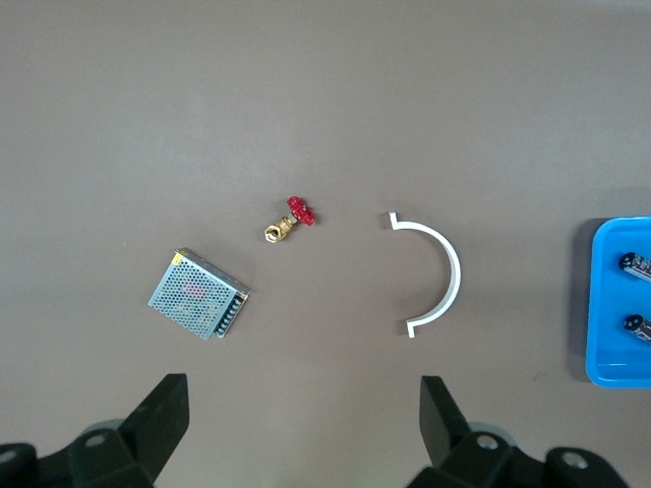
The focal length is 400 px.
Operator: Compute the distance from the fingertips to the red-handled brass valve. Report lengths in centimeters.
Robot: 42.7 centimetres.
